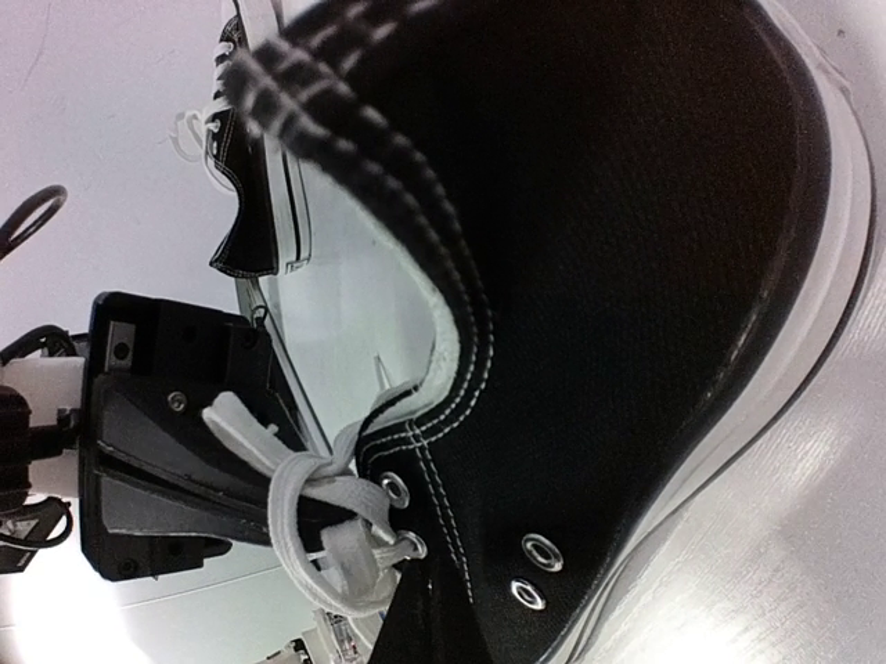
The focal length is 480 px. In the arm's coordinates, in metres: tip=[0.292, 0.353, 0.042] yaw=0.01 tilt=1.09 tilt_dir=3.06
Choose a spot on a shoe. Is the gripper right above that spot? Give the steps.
Shoe: at (266, 242)
Going straight down, the gripper lands at: (460, 563)
Gap right in the image ≈ -0.273 m
Gap up in the image ≈ 0.025 m
Image right, in the arm's axes = (cos(yaw), sin(yaw)) = (cos(0.01), sin(0.01)) = (1.000, 0.010)
Image up, in the arm's axes = (-sin(yaw), cos(yaw)) = (-0.010, 1.000)
Move = gap right × image right + gap up × image up = -0.273 × (1.000, 0.010) + 0.025 × (-0.010, 1.000) = (-0.273, 0.022) m
New position = tip + move = (0.292, 0.353) + (-0.273, 0.022) = (0.019, 0.375) m
Length of the move = √((-0.273)² + 0.022²) = 0.274 m
Lined up (within 0.02 m)? 0.274 ≥ 0.02, so no
